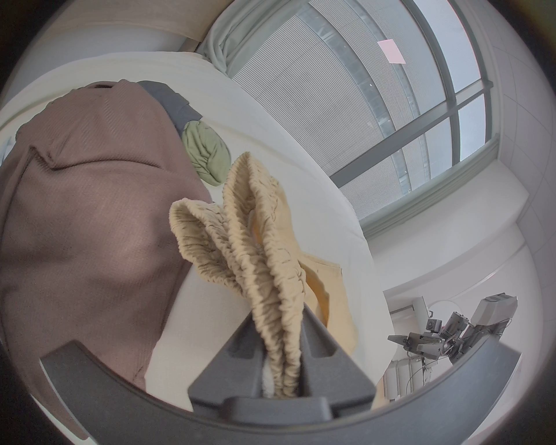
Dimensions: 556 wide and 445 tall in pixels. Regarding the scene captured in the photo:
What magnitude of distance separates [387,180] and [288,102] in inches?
50.50

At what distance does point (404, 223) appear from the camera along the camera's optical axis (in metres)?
1.657

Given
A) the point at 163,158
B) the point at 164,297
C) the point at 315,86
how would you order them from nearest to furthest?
1. the point at 164,297
2. the point at 163,158
3. the point at 315,86

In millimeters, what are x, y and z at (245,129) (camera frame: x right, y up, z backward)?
(-104, 299, -431)

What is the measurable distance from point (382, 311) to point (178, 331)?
102.9cm

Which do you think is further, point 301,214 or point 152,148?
point 301,214

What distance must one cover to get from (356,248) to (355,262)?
0.167 m

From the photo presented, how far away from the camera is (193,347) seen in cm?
11.5

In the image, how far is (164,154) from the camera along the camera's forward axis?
0.143 metres

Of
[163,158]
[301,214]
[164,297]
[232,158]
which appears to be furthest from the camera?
[301,214]

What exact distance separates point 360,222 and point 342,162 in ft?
2.649

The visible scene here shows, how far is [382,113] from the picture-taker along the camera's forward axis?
0.961 m

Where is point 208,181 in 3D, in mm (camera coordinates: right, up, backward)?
(-119, 71, -237)

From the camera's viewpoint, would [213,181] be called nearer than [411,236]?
Yes

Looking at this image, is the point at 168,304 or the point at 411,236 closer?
the point at 168,304

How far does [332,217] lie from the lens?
68.6 centimetres

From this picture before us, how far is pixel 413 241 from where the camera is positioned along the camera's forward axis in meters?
1.513

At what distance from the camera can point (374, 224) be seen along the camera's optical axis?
1.706 m

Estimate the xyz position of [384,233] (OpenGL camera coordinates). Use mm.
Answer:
(1474, -139, -1807)

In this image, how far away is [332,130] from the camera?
1121 mm

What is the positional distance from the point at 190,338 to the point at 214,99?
23.57 inches

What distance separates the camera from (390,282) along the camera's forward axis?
157.1 cm

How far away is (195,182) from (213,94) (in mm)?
462
